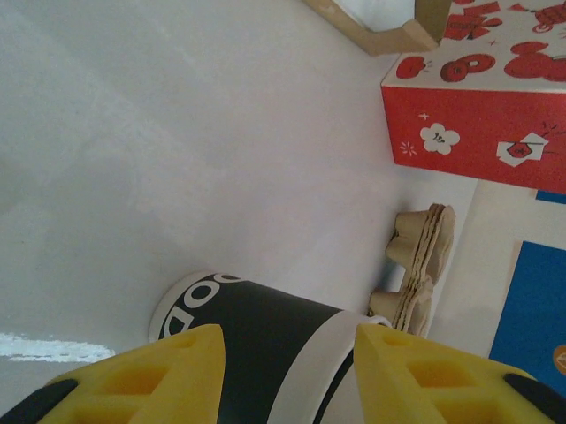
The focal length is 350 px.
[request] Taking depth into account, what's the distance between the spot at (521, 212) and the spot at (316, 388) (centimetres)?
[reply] 92.4
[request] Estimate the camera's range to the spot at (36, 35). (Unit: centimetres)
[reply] 12.2
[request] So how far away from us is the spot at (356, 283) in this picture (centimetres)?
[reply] 40.0
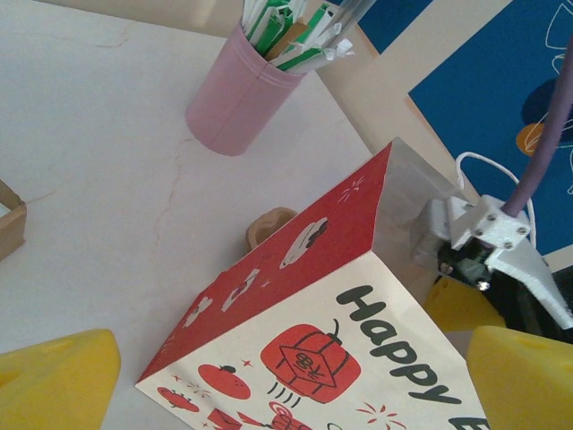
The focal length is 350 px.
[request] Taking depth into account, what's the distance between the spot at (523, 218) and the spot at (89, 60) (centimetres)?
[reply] 50.5
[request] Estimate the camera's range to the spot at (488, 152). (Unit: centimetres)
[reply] 68.3
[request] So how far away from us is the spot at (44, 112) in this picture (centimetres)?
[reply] 37.5
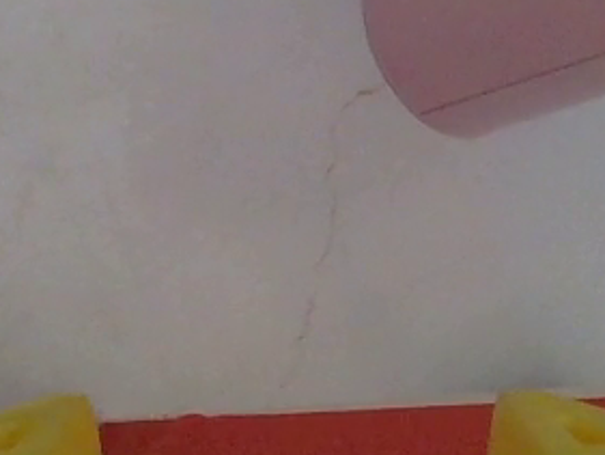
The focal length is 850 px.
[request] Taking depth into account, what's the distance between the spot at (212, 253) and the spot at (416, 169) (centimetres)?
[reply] 11.0
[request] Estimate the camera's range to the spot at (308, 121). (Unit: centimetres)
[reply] 34.4
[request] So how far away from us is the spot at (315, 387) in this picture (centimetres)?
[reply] 33.0
